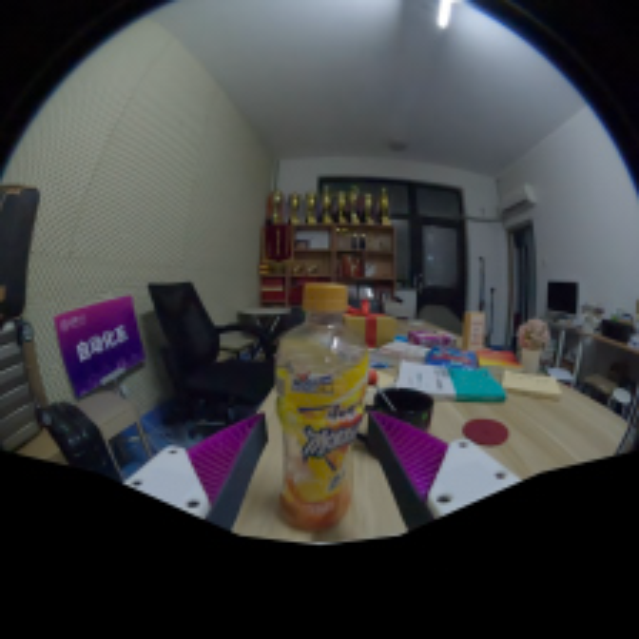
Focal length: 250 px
Prompt: Less than 1.3 meters between the lens and the spot at pixel (212,198)? Answer yes or no.
Response: No

Prompt: The spot at pixel (426,195) and the spot at pixel (506,383): which is further from the camera?
Response: spot at pixel (426,195)

Prompt: The spot at pixel (295,189): less than 8 meters from camera? Answer yes or no.
Response: Yes

